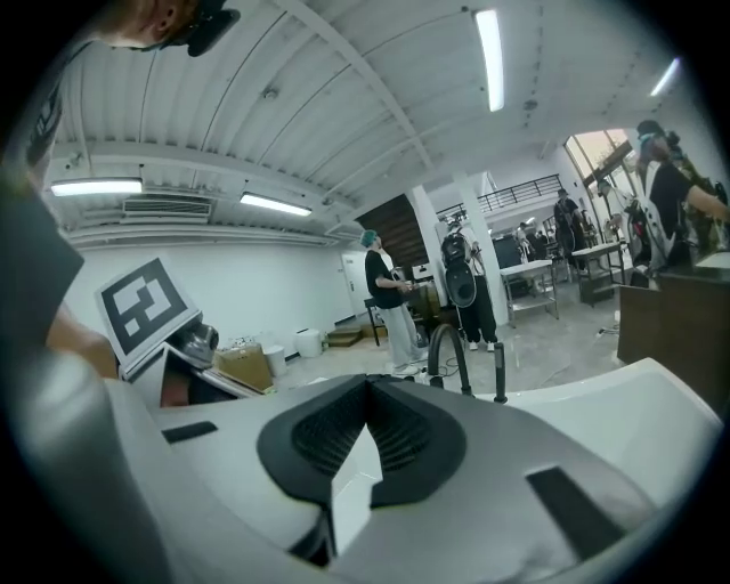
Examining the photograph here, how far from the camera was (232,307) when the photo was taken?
252.1 cm

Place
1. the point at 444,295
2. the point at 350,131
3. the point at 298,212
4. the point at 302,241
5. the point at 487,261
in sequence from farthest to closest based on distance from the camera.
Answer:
the point at 302,241
the point at 444,295
the point at 298,212
the point at 487,261
the point at 350,131

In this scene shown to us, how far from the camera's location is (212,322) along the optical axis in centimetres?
221.7

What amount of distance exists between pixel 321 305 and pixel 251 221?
239.4 cm

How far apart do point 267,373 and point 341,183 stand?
2900 mm

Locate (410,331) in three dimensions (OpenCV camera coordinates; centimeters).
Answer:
(47.1, 45.9, 178.9)

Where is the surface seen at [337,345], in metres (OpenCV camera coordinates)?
(-0.602, 1.163, 3.420)

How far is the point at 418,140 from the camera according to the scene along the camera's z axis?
5.646 feet

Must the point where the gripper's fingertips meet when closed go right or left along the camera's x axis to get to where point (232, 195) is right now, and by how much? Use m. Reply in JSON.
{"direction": "left", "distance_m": 1.981}

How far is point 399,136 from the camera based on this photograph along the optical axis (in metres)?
1.79

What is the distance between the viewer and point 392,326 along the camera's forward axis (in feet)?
5.41

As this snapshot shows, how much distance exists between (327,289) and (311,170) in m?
2.85

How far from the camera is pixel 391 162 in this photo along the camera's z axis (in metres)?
2.32

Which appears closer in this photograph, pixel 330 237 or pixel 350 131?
pixel 350 131

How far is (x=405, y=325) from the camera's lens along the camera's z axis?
1710mm

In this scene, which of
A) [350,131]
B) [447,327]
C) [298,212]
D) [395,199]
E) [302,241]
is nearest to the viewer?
[447,327]

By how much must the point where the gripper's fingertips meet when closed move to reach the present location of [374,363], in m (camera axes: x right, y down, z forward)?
(0.123, 0.980, 2.159)

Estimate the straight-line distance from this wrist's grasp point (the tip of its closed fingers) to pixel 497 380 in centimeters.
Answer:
52.0

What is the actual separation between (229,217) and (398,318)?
325.1 centimetres

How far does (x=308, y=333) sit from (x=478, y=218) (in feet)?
11.47

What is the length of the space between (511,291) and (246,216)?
4.75 m

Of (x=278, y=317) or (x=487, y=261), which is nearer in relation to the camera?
(x=487, y=261)

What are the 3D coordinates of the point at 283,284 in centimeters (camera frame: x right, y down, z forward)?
(-174.9, -8.8, 342.5)

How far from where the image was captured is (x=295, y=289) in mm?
3638

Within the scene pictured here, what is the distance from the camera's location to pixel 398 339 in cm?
166.7

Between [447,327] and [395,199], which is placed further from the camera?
[395,199]

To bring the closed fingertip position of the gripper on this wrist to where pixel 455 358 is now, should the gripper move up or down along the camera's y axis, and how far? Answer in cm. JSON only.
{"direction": "down", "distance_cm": 72.7}
